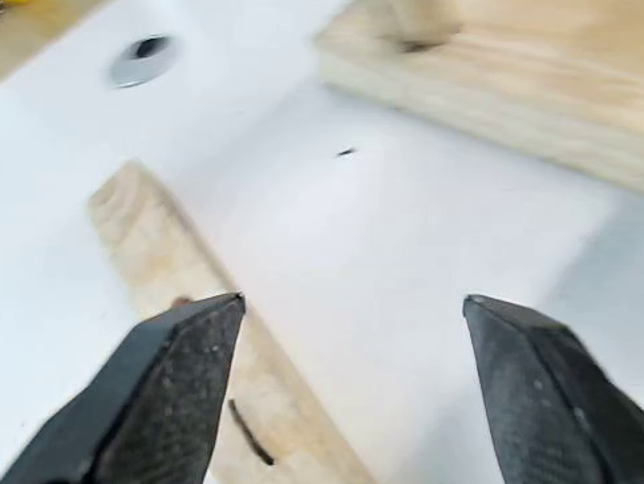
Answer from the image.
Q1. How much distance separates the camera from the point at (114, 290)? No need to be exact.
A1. 19 cm

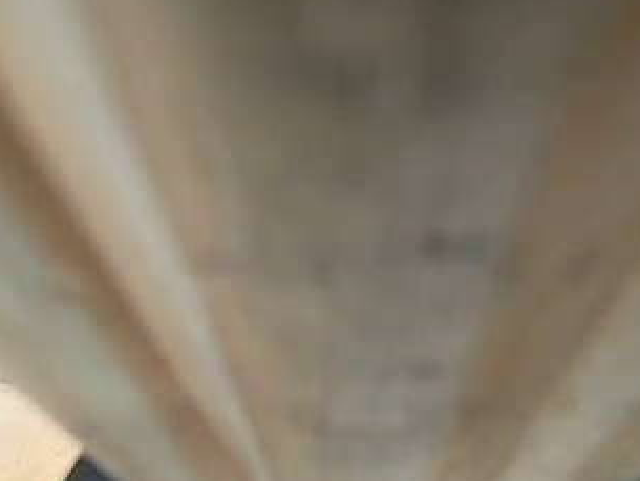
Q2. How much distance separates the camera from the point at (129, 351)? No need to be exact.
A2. 5 cm

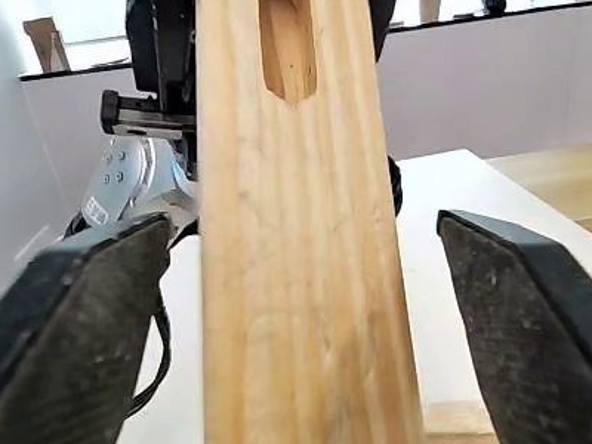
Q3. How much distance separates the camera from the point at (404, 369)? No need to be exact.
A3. 9 cm

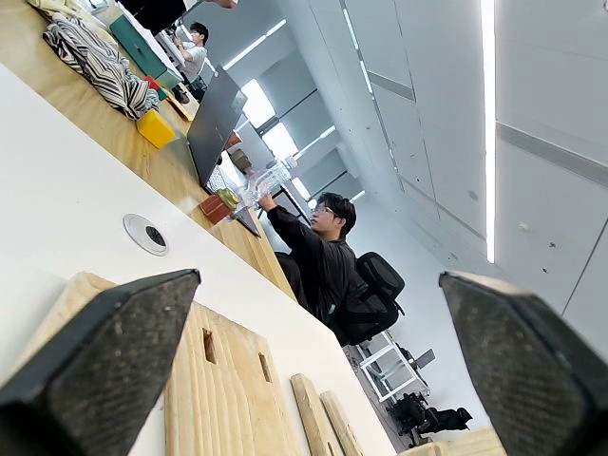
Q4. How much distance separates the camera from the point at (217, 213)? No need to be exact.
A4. 61 cm

